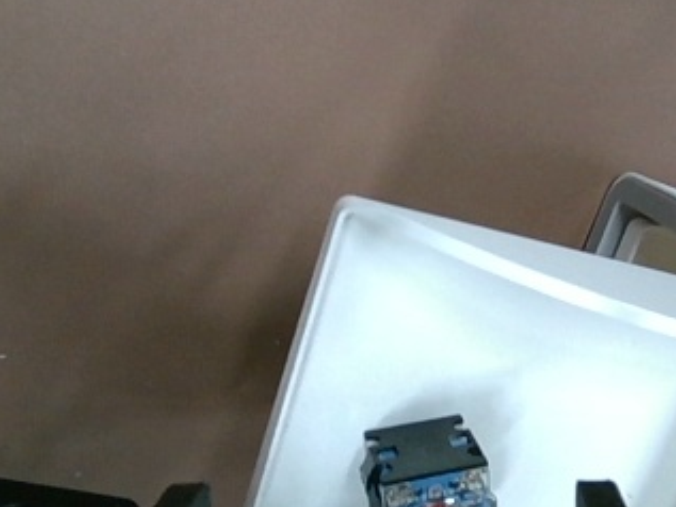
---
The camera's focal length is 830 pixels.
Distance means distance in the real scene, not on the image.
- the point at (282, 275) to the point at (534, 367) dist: 0.115 m.
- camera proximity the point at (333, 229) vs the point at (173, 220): The point at (333, 229).
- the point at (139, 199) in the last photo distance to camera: 0.317 m.
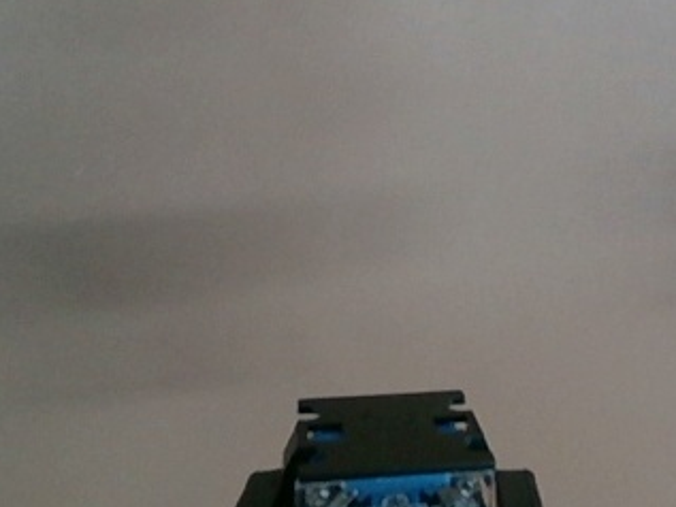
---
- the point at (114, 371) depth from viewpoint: 0.391 m.
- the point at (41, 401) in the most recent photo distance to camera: 0.396 m.
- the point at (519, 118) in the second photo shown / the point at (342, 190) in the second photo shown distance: 0.083 m.
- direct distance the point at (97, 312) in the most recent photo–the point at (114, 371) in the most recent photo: 0.030 m.
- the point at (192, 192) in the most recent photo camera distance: 0.359 m.
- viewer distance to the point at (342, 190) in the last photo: 0.359 m.
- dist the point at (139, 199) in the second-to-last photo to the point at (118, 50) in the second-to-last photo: 0.055 m.
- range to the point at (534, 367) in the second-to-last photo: 0.262 m.
